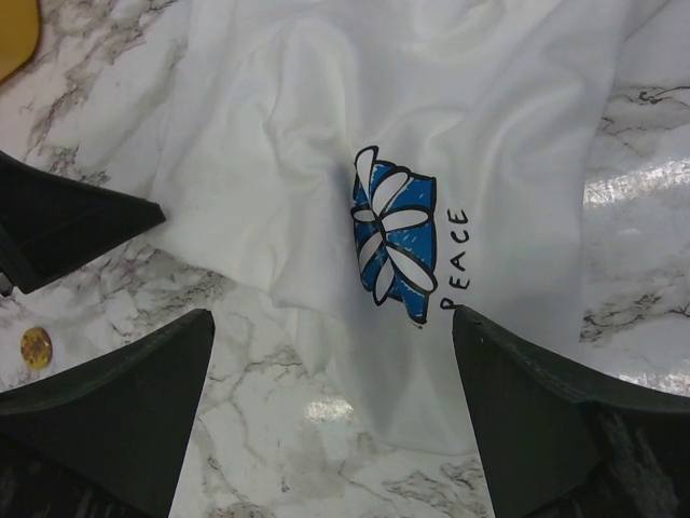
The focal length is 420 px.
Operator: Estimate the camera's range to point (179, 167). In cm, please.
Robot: 28.1 cm
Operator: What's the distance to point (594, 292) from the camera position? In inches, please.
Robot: 8.3 in
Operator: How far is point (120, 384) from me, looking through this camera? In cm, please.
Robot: 8.9 cm
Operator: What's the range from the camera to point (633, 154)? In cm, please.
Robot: 20.1 cm
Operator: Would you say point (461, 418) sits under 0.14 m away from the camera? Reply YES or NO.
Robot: NO
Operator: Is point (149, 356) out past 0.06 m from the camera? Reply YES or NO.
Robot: YES
